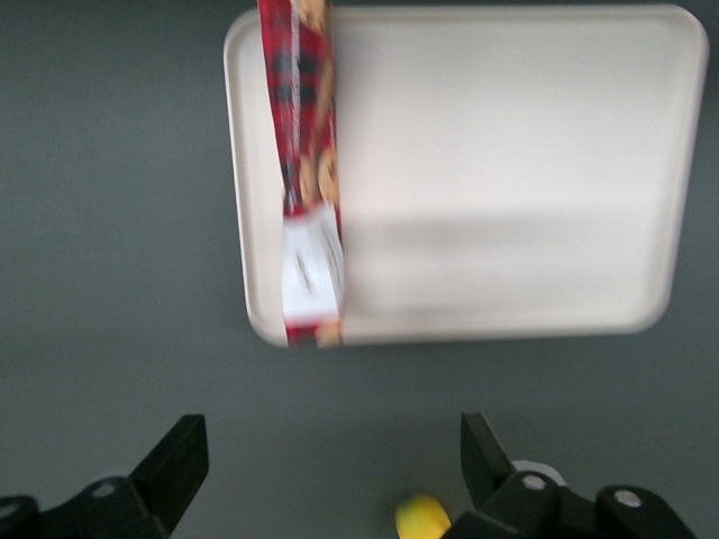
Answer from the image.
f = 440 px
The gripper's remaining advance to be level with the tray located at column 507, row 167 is 211 millimeters.
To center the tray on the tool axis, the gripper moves 131 millimeters to the right and 107 millimeters up.
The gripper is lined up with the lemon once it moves 70 millimeters to the right and 223 millimeters down.
